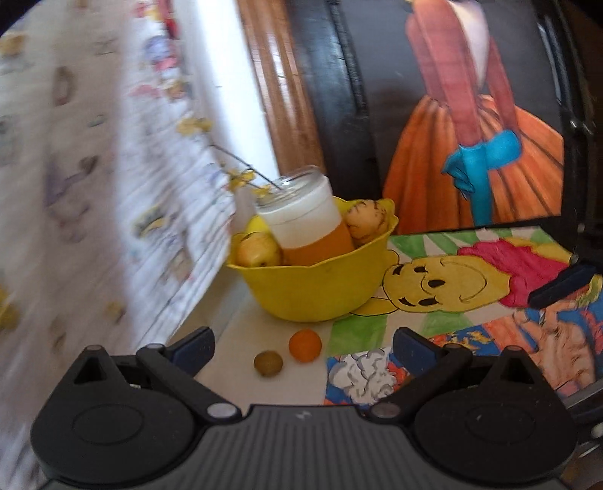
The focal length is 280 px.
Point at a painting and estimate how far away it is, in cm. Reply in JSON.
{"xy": [471, 131], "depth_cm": 54.4}
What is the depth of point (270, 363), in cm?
26.1
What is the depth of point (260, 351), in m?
0.298
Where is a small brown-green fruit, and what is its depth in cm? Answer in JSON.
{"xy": [267, 363], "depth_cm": 26.1}
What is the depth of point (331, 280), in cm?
26.6
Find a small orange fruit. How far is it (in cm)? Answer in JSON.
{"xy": [305, 346], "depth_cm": 26.9}
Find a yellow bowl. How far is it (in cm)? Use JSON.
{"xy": [312, 290], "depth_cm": 27.3}
